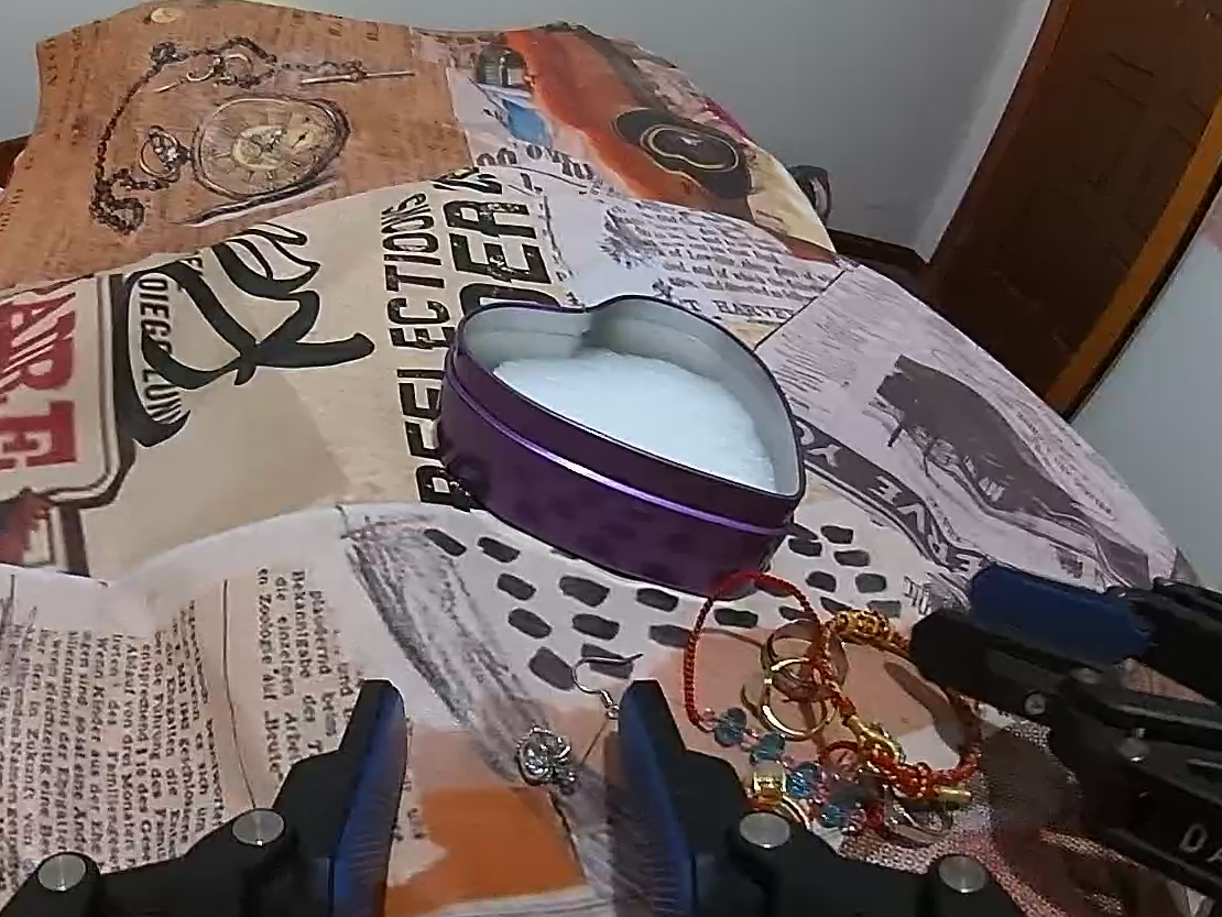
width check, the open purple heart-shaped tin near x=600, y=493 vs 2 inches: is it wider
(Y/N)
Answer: Y.
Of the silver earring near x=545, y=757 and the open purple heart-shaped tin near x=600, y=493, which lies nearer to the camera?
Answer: Depth-wise, of the silver earring near x=545, y=757 and the open purple heart-shaped tin near x=600, y=493, the nearer is the silver earring.
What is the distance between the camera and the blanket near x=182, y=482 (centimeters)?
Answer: In camera coordinates, the blanket near x=182, y=482 has a depth of 17.9 centimeters.
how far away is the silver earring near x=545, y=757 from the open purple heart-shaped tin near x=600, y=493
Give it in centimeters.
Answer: The silver earring near x=545, y=757 lies at a distance from the open purple heart-shaped tin near x=600, y=493 of about 6.2 centimeters.
